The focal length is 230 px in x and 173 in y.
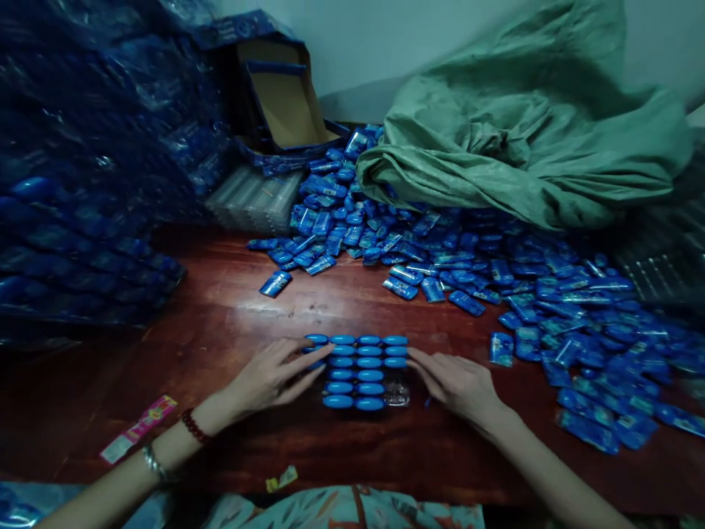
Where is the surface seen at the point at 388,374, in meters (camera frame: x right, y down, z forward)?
(0.059, 0.236, 0.375)

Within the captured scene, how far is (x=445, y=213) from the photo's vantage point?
1.593 feet

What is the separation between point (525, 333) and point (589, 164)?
15.24 inches

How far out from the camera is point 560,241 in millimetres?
454

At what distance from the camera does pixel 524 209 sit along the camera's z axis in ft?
1.07

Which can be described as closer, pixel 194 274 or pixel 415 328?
pixel 415 328

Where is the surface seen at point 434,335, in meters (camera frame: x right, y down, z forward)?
(0.152, 0.174, 0.425)

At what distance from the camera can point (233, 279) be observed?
48.5cm

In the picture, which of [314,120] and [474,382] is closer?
[474,382]

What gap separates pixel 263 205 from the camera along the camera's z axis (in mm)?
476

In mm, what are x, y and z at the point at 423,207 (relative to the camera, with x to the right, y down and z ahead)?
(143, -155, 466)

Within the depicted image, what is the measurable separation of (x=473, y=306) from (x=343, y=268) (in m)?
0.28

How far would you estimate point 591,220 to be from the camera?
15.41 inches

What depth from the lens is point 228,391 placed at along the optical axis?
0.909ft

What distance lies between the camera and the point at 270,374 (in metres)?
0.27

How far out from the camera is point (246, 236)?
0.59 metres

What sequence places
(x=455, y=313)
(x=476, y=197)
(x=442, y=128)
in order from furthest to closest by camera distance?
(x=455, y=313) > (x=442, y=128) > (x=476, y=197)

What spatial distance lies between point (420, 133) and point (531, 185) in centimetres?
20.9

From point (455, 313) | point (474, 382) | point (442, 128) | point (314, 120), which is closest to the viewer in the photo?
point (474, 382)

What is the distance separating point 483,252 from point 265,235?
1.650 ft

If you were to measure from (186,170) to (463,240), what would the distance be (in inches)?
21.85

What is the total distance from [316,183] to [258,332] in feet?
1.31

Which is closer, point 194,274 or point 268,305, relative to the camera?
point 268,305
